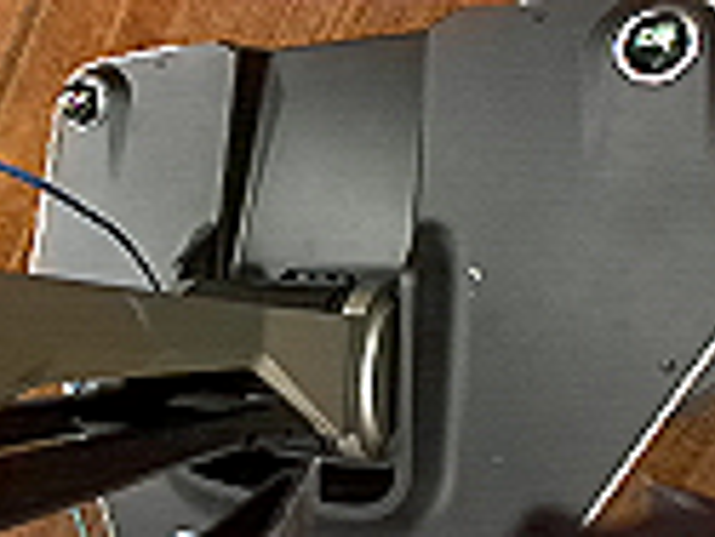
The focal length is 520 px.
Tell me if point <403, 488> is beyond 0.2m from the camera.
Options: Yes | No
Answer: Yes
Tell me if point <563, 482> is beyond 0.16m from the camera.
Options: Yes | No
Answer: Yes
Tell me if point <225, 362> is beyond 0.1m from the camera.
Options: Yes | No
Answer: Yes
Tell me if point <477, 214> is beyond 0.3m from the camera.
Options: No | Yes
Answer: Yes
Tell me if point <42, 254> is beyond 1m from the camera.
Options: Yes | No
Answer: No
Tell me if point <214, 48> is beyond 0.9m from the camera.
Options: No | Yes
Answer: No
